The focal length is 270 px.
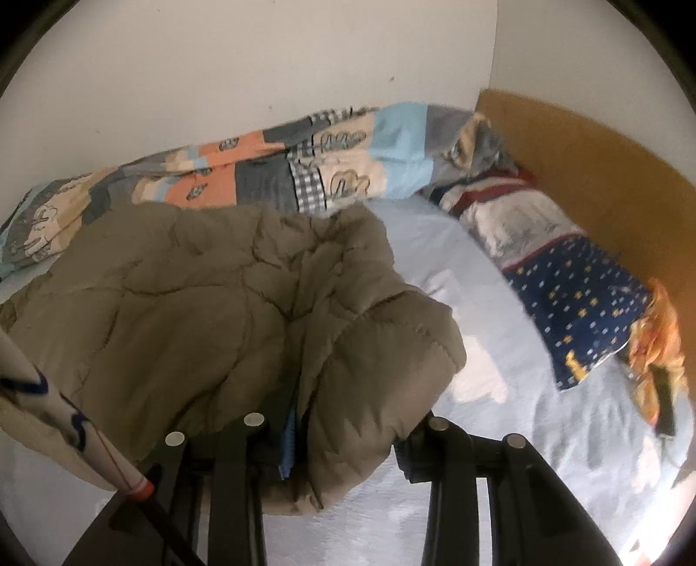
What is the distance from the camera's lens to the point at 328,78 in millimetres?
700

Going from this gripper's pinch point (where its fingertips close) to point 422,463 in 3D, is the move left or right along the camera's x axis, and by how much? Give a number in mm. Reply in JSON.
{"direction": "right", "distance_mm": 21}

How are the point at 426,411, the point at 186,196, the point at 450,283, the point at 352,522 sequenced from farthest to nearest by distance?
the point at 186,196 → the point at 450,283 → the point at 352,522 → the point at 426,411

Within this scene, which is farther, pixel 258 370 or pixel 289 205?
pixel 289 205

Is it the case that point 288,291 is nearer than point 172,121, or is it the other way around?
point 288,291

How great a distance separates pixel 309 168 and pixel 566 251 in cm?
54.5

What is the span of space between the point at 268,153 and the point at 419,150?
34.4 cm

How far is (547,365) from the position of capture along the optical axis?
29.7 cm

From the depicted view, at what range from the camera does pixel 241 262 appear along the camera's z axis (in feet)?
0.600

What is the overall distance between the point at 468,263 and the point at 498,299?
0.099 meters

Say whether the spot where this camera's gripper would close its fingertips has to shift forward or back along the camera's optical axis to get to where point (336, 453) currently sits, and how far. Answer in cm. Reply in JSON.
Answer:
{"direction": "back", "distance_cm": 5.5}

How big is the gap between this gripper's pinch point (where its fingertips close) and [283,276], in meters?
0.081

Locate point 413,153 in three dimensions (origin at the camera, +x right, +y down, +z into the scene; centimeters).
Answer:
(14.9, -31.5, 50.0)

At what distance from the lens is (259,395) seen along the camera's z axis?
12.4 centimetres

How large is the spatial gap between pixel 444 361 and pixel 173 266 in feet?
0.631

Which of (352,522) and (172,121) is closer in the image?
(352,522)

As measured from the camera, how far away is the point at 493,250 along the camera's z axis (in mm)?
487

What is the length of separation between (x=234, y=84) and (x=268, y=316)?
0.957 m

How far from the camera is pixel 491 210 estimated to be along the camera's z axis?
53.3cm

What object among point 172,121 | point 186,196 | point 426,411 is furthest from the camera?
point 172,121

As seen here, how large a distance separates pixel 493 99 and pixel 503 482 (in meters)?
1.209

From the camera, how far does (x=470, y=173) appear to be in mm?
576

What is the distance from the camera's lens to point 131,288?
154 mm

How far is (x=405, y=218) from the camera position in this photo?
0.558 meters

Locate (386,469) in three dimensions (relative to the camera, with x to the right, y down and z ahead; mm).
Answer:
(38, 151, 203)

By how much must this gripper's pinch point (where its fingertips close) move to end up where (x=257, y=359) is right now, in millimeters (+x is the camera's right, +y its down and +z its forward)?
(-47, -5, 6)

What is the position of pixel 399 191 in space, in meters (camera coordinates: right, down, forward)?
(0.124, -0.242, 0.553)
